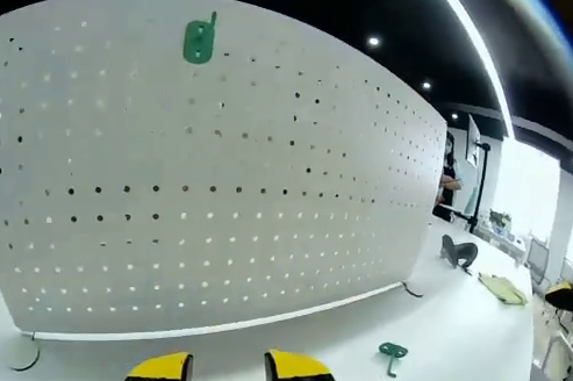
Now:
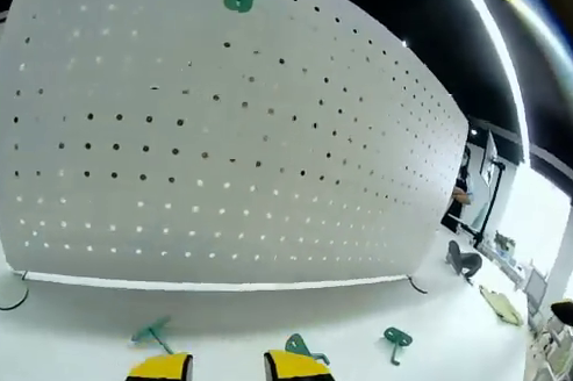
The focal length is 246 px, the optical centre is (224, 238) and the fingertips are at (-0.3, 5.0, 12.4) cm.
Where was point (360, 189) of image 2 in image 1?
[345, 198]
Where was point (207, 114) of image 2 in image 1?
[182, 148]
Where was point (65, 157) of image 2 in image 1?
[51, 204]
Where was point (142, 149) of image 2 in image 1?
[123, 190]
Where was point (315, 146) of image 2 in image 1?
[294, 163]
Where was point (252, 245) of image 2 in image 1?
[243, 269]
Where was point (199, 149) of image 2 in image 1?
[179, 184]
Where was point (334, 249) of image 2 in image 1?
[325, 261]
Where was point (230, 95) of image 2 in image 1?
[203, 126]
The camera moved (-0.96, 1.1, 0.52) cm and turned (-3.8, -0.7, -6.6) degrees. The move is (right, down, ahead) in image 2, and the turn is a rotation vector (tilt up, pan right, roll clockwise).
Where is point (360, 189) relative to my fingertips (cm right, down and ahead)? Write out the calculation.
Match in image 1: (345, 198)
Lens distortion: too large to triangulate
Depth by eye: about 26.7 cm
Right of the camera: about 17.0 cm
Down from the camera: about -6.1 cm
Offset = (right, down, depth) - fingertips = (17.0, -6.1, 26.7) - (-0.3, 5.0, 12.4) = (17.3, -11.1, 14.3) cm
If I closed now, would that point be between the fingertips? no
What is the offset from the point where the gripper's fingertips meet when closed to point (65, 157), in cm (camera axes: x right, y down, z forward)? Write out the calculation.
Match in image 1: (51, 204)
Lens distortion: too large to triangulate
Depth by eye: about 17.3 cm
Right of the camera: about -13.8 cm
Down from the camera: about -7.1 cm
Offset = (right, down, depth) - fingertips = (-13.8, -7.1, 17.3) - (-0.3, 5.0, 12.4) = (-13.5, -12.1, 4.9) cm
If I closed now, would that point be between the fingertips? no
